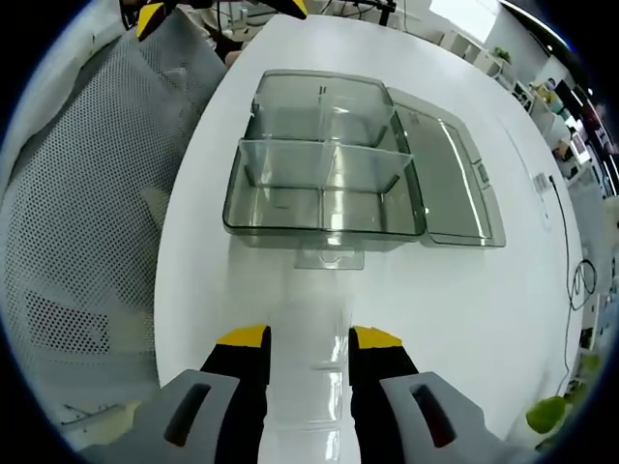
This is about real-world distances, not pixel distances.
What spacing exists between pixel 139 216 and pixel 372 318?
0.708ft

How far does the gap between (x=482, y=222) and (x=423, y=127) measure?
0.111 meters

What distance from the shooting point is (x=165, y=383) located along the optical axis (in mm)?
106

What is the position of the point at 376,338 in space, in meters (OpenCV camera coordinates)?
(0.032, 0.050, 0.087)

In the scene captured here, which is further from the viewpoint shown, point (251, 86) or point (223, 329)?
point (251, 86)

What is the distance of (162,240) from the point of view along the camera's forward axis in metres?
0.143

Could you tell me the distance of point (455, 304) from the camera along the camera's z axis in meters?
0.142

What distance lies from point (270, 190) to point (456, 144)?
0.204 metres

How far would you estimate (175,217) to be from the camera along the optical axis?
5.89 inches

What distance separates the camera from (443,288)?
0.479ft

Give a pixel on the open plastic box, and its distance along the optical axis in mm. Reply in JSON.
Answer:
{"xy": [324, 207], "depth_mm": 157}

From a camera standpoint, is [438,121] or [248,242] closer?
[248,242]

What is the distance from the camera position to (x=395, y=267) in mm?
149

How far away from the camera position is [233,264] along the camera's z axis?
0.467 ft

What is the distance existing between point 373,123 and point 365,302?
0.168 meters

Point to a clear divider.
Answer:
[368, 168]

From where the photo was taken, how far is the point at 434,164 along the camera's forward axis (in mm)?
151

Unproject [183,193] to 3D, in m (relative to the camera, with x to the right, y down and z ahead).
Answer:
(-0.115, -0.038, 0.156)

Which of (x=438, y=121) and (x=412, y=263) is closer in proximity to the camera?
(x=412, y=263)
